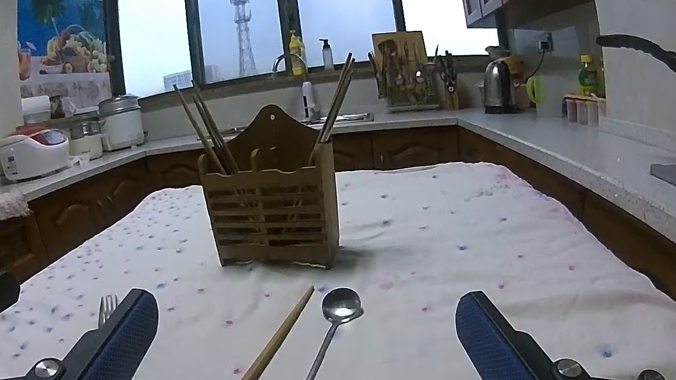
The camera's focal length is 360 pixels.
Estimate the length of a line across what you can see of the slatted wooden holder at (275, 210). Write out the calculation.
Actual size: about 18.7 cm
Edge pixels: (261, 110), (274, 261)
Size in pixels = sqrt((274 - 261)^2 + (261 - 110)^2) = 152 px
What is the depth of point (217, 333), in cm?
29.6
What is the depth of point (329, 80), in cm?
194.3
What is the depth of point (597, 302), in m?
0.226
